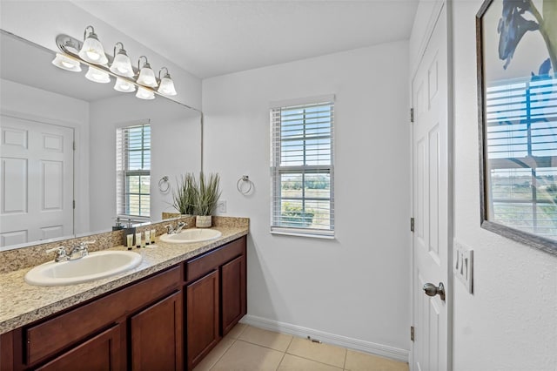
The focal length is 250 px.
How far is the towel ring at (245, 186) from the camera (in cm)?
242.2
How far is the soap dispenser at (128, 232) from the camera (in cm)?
180.7
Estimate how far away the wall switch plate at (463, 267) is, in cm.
80.9
